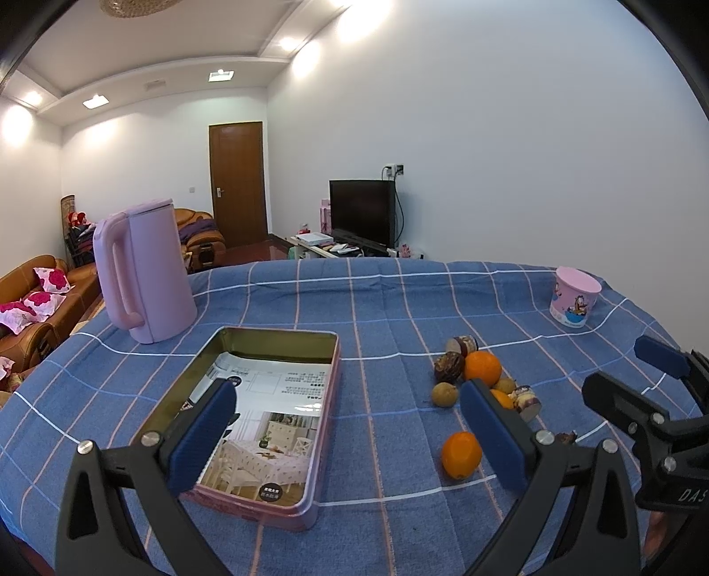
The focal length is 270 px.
Q: what is distance of the pink tin at (x=309, y=474) to the camera
A: 14.5 cm.
Q: What's the camera's distance to the pink kettle at (x=146, y=274)?
A: 31.9 cm.
Q: Estimate the distance between the camera and pixel (x=380, y=110).
A: 157.6 cm.
